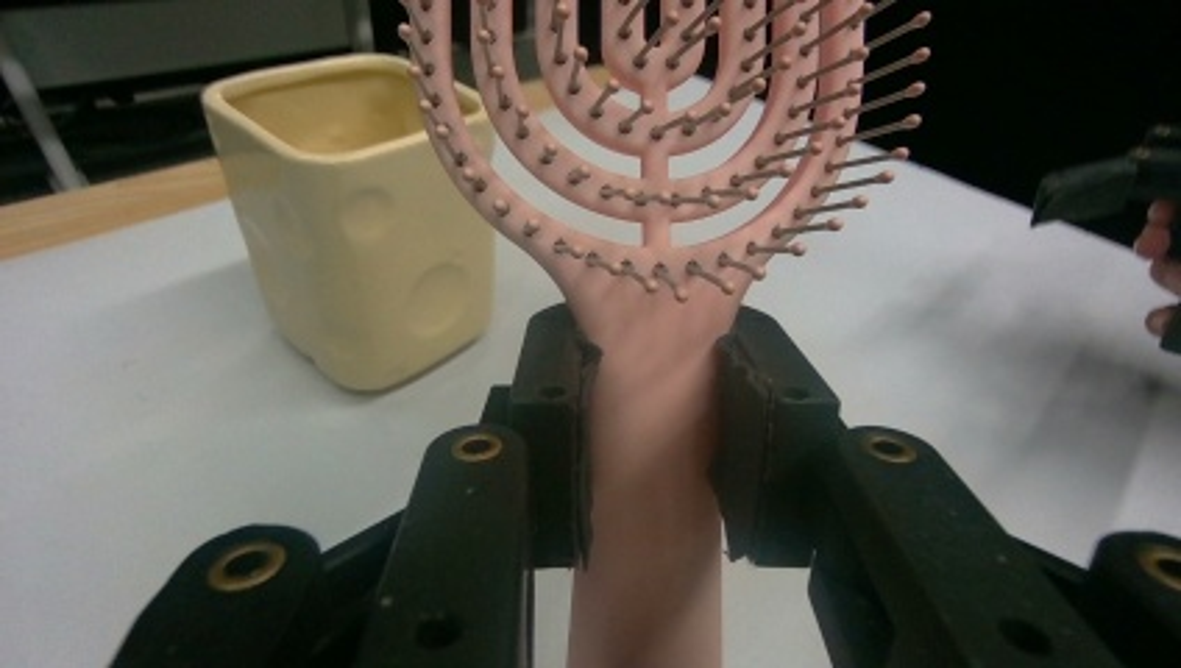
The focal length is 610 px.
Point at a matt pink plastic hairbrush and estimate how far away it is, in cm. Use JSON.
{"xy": [653, 293], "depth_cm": 8.7}
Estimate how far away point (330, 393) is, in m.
0.256
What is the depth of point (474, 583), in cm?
5.2
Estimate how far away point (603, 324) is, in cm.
8.8
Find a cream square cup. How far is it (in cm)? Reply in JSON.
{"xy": [366, 237], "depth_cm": 20.2}
